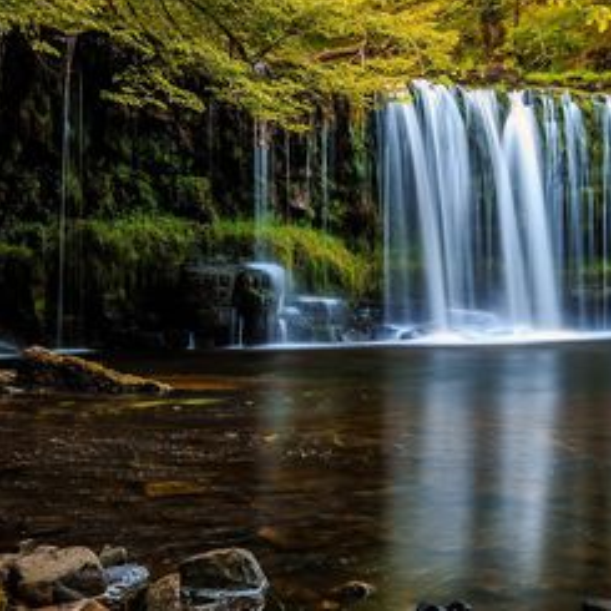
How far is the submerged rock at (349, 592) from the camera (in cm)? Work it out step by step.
Edges: (329, 593), (375, 588)
Real size ≈ 14.7 cm
Size in pixels = √((375 - 329)² + (593 - 588)²) = 46 px
Focal length ≈ 1000 px
Distance from the camera = focal length × real size / size in pixels = 1000 × 14.7 / 46 = 319.6 cm
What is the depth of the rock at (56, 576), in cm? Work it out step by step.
Edges: (8, 578), (102, 571)
Real size ≈ 28.8 cm
Size in pixels = √((102 - 8)² + (578 - 571)²) = 94 px
Distance from the camera = focal length × real size / size in pixels = 1000 × 28.8 / 94 = 306.4 cm
